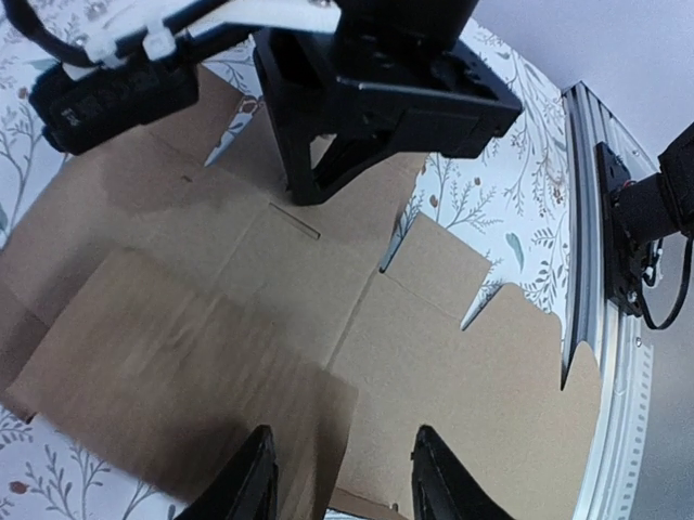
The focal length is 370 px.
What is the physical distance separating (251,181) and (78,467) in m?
0.16

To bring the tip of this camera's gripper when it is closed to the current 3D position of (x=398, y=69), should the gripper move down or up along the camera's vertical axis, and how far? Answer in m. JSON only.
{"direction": "up", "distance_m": 0.099}

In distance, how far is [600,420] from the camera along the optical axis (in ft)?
0.75

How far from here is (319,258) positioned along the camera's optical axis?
0.594 ft

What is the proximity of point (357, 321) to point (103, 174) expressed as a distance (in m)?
0.14

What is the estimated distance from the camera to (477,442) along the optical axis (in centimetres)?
18.3

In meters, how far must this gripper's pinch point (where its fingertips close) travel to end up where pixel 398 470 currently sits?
0.09

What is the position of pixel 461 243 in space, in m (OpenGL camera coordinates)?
(0.072, 0.007, -0.220)

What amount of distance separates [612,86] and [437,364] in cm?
47.7

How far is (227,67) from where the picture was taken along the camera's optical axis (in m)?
0.19

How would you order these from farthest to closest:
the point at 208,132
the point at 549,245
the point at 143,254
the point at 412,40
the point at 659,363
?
the point at 659,363 → the point at 549,245 → the point at 208,132 → the point at 143,254 → the point at 412,40

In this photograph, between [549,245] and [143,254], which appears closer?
[143,254]

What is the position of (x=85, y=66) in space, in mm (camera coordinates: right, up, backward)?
(-63, 46, -67)

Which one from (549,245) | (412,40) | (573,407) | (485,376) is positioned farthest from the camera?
(549,245)

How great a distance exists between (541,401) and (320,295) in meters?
0.17

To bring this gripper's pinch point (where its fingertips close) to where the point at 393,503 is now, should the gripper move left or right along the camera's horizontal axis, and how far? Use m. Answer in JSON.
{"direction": "right", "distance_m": 0.024}

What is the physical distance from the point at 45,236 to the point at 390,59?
0.531ft

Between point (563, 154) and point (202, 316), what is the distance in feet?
1.12

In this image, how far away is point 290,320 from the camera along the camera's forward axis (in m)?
0.17

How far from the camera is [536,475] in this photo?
0.19 metres

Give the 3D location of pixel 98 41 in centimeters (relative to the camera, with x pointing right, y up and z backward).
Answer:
(-5.8, 5.0, -6.3)

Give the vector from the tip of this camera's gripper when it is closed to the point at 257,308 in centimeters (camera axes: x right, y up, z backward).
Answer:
(-3.9, 2.8, -7.0)

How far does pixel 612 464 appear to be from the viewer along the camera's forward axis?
0.728 feet

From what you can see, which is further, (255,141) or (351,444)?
(255,141)

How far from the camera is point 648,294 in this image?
0.31m

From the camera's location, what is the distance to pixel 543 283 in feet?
0.79

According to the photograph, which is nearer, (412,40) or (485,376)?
(412,40)
